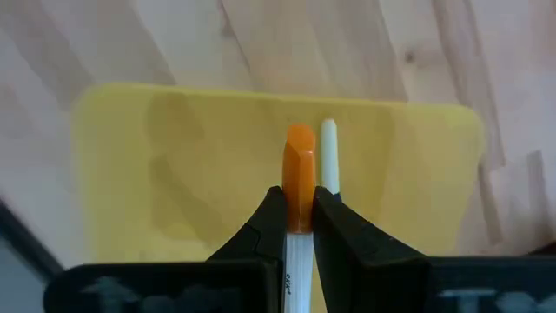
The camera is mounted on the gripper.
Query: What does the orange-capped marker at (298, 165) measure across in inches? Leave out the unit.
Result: 0.4
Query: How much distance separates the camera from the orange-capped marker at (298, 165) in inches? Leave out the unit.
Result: 3.6
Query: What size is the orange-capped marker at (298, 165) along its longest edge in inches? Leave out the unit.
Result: 1.4
